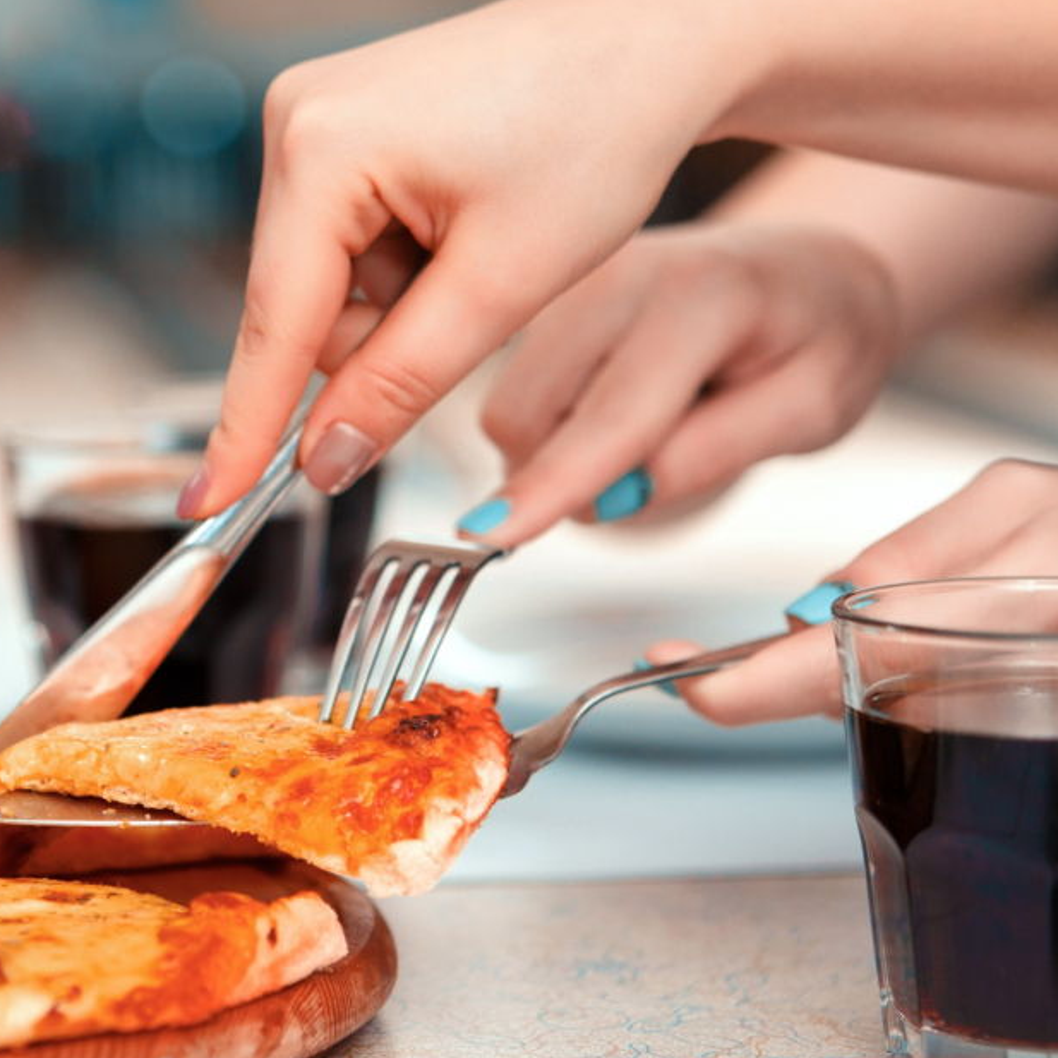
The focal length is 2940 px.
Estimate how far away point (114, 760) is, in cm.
62.9
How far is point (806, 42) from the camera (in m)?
0.674
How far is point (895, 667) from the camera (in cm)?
58.6
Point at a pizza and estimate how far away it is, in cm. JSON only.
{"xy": [270, 784], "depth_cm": 61.4}
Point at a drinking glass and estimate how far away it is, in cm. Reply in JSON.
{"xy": [131, 530], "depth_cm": 81.6}
